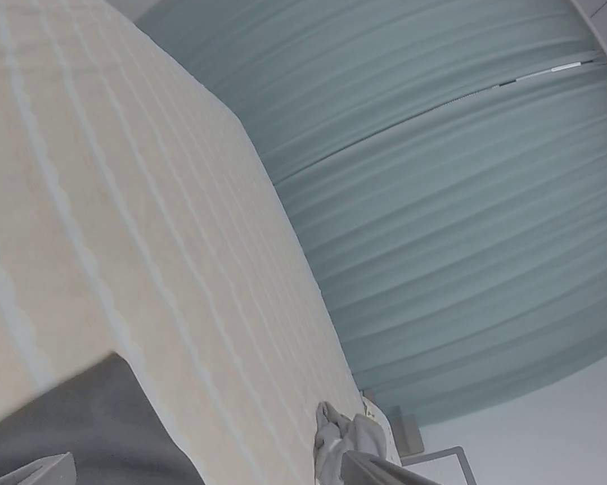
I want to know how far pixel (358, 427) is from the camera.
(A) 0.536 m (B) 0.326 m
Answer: A
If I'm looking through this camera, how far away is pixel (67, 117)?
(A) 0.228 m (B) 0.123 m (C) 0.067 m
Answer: A
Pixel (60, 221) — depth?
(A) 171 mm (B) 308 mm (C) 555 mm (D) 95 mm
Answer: A
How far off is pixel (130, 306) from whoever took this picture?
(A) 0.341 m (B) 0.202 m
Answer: B
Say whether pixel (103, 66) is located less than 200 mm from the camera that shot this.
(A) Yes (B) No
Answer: B
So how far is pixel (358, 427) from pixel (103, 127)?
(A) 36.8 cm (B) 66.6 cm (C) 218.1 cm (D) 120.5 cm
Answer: B
